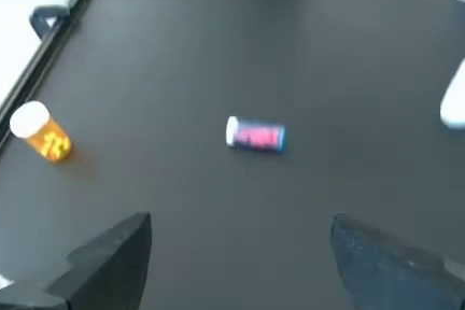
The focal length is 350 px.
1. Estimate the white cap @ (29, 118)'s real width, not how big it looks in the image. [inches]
1.9
